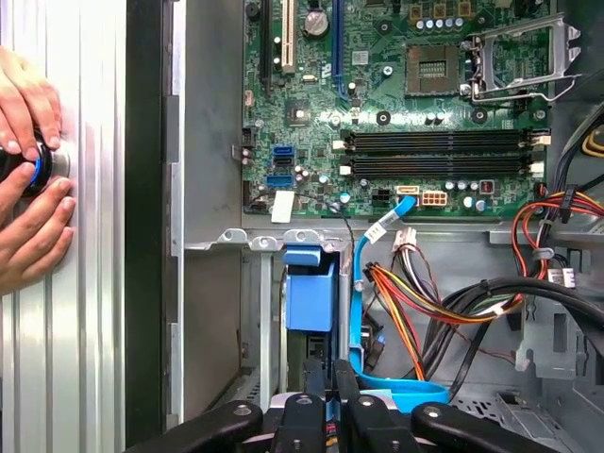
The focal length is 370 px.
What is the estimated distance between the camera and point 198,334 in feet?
0.806

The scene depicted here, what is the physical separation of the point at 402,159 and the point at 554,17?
0.141 m

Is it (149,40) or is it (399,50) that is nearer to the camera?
(149,40)

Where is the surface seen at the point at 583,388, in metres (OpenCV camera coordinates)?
(0.186, 0.103, 0.243)

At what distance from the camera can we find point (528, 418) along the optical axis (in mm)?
275

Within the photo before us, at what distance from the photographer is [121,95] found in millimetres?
364

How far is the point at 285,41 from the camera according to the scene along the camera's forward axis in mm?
302

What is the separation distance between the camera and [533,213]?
285 millimetres

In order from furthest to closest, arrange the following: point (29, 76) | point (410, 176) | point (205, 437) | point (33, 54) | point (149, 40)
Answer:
1. point (33, 54)
2. point (29, 76)
3. point (410, 176)
4. point (149, 40)
5. point (205, 437)

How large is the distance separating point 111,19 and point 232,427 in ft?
1.336

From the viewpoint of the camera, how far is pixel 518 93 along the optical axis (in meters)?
0.279

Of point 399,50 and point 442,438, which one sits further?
point 399,50

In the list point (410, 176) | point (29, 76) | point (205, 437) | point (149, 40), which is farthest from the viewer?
point (29, 76)

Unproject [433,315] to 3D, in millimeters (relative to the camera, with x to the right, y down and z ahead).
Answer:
(87, 56, 245)

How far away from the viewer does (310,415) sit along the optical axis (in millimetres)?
104

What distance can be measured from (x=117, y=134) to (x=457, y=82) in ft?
1.033

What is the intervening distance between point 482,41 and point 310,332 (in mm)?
261

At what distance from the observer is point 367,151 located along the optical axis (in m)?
0.301

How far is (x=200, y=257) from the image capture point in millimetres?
251

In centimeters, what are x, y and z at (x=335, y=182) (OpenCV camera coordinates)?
(2.8, -4.1, 31.2)

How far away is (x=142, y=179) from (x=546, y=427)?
31.4cm

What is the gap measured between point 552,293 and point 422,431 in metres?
0.167

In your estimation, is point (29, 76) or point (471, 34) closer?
point (471, 34)
